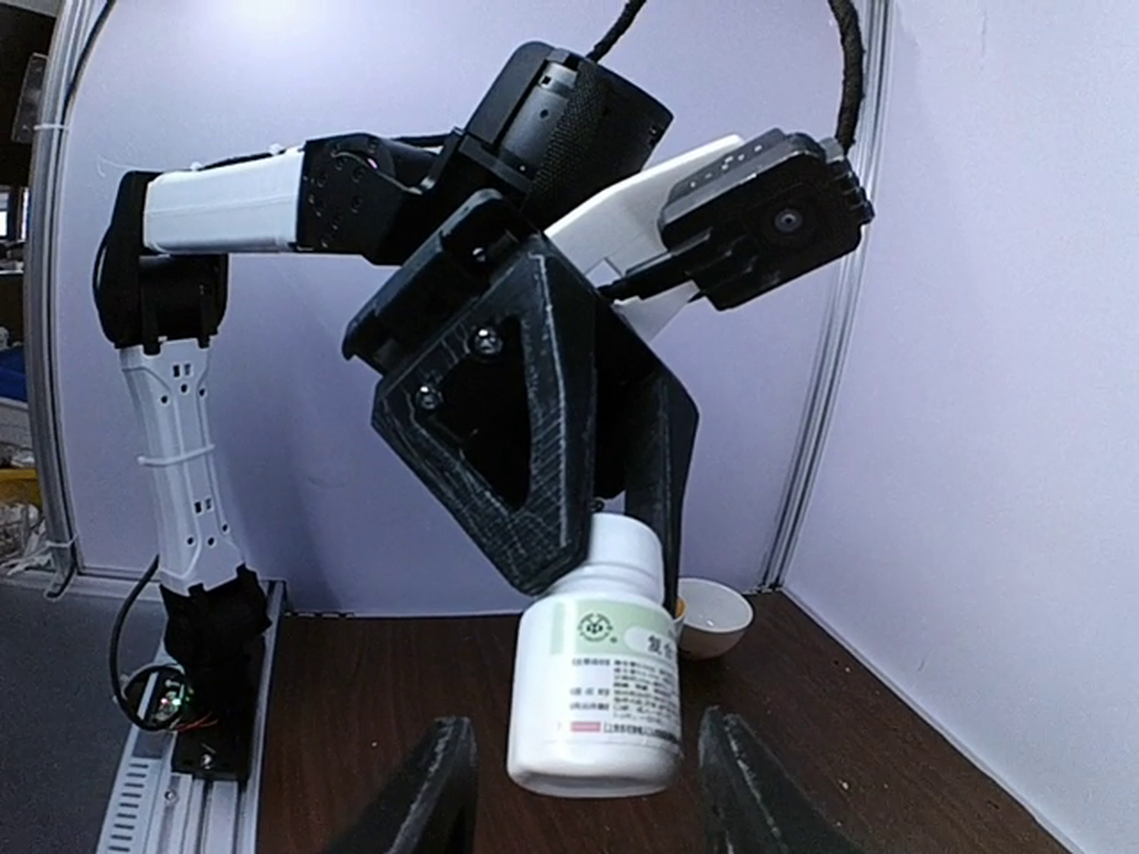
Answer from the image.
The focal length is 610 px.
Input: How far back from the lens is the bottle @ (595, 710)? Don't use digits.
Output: Nine centimetres
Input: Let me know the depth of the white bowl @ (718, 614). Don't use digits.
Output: Sixty-nine centimetres
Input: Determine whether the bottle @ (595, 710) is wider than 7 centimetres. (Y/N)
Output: N
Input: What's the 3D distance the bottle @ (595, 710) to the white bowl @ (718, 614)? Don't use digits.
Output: Sixty-five centimetres
